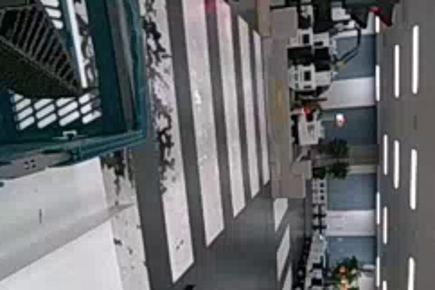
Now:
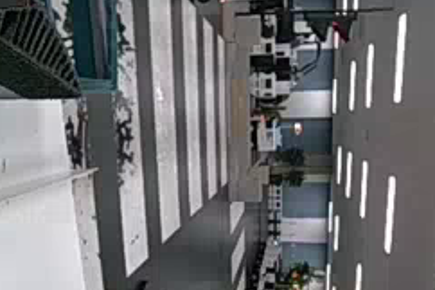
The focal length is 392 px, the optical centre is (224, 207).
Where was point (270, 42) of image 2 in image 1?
[307, 33]
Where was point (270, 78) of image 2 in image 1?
[309, 70]
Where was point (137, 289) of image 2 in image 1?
out of view
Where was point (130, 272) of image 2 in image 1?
[176, 278]
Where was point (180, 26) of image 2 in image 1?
[215, 26]
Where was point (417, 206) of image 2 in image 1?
out of view
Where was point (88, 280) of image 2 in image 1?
[135, 289]
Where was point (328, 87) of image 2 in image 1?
[370, 74]
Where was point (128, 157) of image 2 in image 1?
[169, 164]
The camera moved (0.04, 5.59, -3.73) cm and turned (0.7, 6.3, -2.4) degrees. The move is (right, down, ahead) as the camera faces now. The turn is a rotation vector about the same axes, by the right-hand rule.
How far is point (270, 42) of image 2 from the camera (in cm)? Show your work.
Match in image 1: (307, 33)
Lens distortion: small
Without the rotation = (307, 33) rotated by (-0.7, -6.3, 2.4) degrees = (269, 44)
Disparity in y = 44 - 42 = 2 px, too small to triangulate
Depth ≈ 851.3 cm
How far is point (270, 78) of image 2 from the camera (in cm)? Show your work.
Match in image 1: (309, 70)
Lens distortion: small
Without the rotation = (309, 70) rotated by (-0.7, -6.3, 2.4) degrees = (270, 80)
Disparity in y = 80 - 78 = 2 px, too small to triangulate
Depth ≈ 867.7 cm
